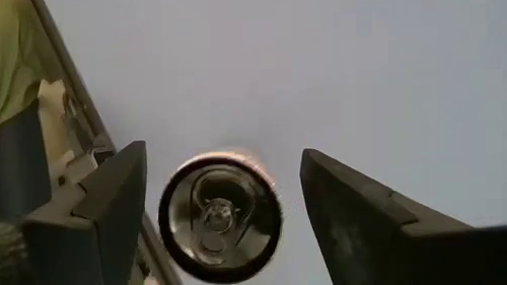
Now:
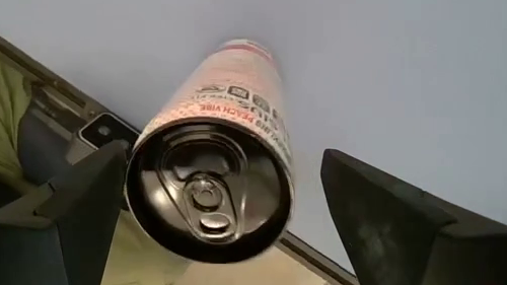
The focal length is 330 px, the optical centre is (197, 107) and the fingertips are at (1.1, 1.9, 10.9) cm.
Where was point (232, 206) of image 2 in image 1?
[234, 235]
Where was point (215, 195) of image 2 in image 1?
[224, 222]
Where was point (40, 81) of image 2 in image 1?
[74, 99]
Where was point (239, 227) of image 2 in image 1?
[232, 254]
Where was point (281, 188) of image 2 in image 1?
[273, 232]
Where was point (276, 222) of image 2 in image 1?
[260, 258]
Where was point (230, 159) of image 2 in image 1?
[246, 200]
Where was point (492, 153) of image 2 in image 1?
out of view
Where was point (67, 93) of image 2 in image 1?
[89, 119]
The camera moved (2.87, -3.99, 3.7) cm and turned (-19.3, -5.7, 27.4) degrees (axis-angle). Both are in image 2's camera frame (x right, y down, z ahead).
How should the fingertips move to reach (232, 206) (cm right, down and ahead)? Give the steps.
In image 1: (234, 235)
Lens distortion: small
Corrected for the turn = (234, 235) rotated by (19.3, 5.7, -27.4) degrees = (291, 86)
Shift in y = 86 − 206 = -120 px
Pixels from centre = 86 − 107 = -21 px
Depth = (focal length × move down − pixels from centre × move ahead) / shift = (330 × (-3.99) − (-21) × 3.7) / (-120) = (-1316.7 − (-77.7)) / (-120) = -1239 / (-120) = 10.3 cm
Right of the camera = (x − centre x) × depth / focal length = (232 − 197) × 10.3 / 330 = 1.1 cm
Down from the camera = (y − centre y) × depth / focal length = (206 − 107) × 10.3 / 330 = 3.1 cm
Offset = (right, down, depth) − fingertips = (1.1, 3.1, 10.3) − (1.1, 1.9, 10.9) = (0.0, 1.2, -0.6) cm
Would closing now pinch that exact spot? yes
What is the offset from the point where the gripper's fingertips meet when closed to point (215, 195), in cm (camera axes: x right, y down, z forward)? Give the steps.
In image 1: (224, 222)
Lens distortion: small
Corrected for the turn = (224, 222) rotated by (19.3, 5.7, -27.4) degrees = (277, 80)
Shift in y = 80 − 195 = -115 px
Pixels from centre = 80 − 107 = -27 px
Depth = (focal length × move down − pixels from centre × move ahead) / shift = (330 × (-3.99) − (-27) × 3.7) / (-115) = (-1316.7 − (-99.9)) / (-115) = -1216.8 / (-115) = 10.6 cm
Right of the camera = (x − centre x) × depth / focal length = (215 − 197) × 10.6 / 330 = 0.6 cm
Down from the camera = (y − centre y) × depth / focal length = (195 − 107) × 10.6 / 330 = 2.8 cm
Offset = (right, down, depth) − fingertips = (0.6, 2.8, 10.6) − (1.1, 1.9, 10.9) = (-0.5, 0.9, -0.3) cm
Would closing now pinch that exact spot? yes
